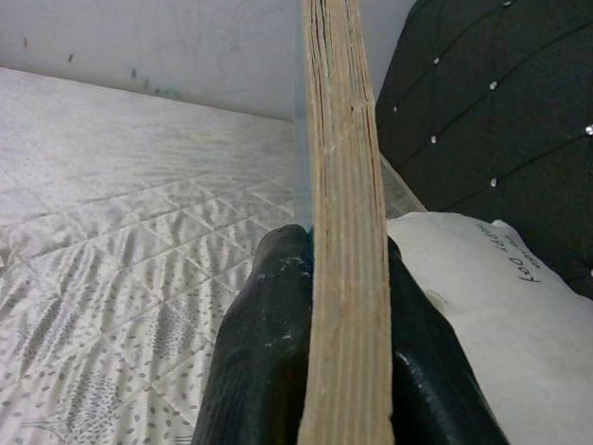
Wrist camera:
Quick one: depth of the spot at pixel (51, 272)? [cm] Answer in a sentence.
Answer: In this image, the depth of the spot at pixel (51, 272) is roughly 54.8 cm.
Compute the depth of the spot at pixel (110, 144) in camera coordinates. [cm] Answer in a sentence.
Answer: The distance from the camera to the spot at pixel (110, 144) is 89.6 cm.
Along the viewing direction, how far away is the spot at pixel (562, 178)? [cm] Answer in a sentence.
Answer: The spot at pixel (562, 178) appears at a camera distance of 66.3 cm.
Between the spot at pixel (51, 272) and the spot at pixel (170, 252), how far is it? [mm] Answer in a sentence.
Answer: A straight line from the spot at pixel (170, 252) to the spot at pixel (51, 272) would be 170 mm long.
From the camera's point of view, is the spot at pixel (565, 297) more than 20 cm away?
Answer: Yes
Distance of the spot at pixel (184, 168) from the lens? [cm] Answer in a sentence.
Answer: In camera coordinates, the spot at pixel (184, 168) has a depth of 89.0 cm.
